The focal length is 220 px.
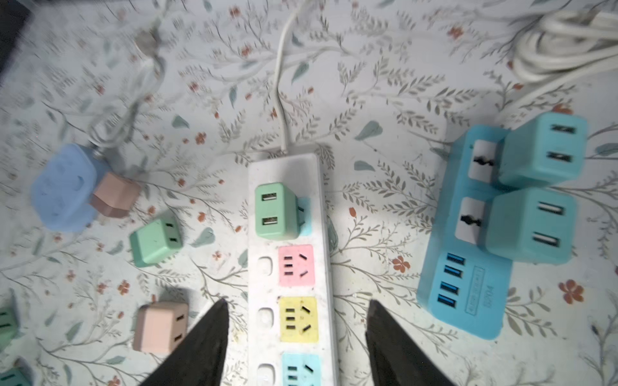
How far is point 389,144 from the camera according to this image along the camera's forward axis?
23.5 centimetres

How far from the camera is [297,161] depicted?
8.78 inches

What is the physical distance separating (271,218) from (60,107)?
47.2 cm

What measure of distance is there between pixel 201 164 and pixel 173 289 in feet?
0.480

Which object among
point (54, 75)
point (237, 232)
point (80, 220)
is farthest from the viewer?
point (54, 75)

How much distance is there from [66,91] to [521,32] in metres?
0.664

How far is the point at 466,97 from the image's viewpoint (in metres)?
0.226

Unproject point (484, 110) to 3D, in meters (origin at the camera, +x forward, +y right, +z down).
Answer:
(0.220, 0.190, -0.073)

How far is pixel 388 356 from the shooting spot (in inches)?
2.97

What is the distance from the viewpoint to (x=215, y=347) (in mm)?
77

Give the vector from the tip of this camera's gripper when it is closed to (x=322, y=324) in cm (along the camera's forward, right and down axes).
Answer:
(9.1, 2.3, 5.9)

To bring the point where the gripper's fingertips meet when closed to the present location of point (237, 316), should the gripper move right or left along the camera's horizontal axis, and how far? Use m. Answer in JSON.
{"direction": "left", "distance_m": 0.063}

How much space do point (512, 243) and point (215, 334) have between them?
171mm

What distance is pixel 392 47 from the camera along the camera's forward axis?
25.9cm

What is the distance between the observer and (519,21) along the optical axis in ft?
0.756

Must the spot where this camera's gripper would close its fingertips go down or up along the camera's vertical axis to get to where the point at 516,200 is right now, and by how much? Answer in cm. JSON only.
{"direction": "up", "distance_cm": 4.3}

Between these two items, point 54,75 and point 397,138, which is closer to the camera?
point 397,138

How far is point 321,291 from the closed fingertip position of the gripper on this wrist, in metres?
0.105

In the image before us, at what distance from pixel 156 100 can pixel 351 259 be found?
34.7cm

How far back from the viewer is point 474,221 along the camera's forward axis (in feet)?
0.575

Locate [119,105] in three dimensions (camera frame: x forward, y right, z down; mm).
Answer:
(345, -283, -122)

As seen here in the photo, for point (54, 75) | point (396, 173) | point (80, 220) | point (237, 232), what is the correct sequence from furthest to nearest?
point (54, 75) > point (80, 220) > point (237, 232) > point (396, 173)

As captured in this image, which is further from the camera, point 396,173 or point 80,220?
point 80,220

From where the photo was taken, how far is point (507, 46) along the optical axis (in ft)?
0.747

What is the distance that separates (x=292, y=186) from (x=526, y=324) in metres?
0.224

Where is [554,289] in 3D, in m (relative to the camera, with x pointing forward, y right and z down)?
(0.178, 0.212, 0.078)

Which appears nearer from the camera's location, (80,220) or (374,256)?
(374,256)
